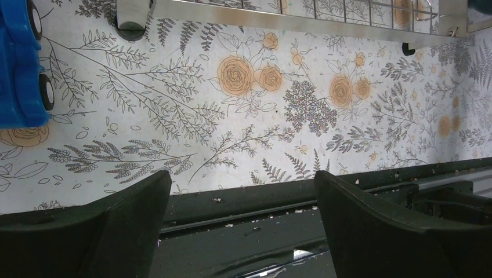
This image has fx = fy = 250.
Q1. side-to-side offset of the blue toy car at (26, 89) from fingertips
(A) 13.4 centimetres right
(B) 13.4 centimetres left
A1. B

Q2. Tell me the distance from the viewpoint to the blue toy car at (26, 89).
(A) 7.8 centimetres
(B) 29.6 centimetres
(C) 15.2 centimetres
(D) 57.7 centimetres
A2. C

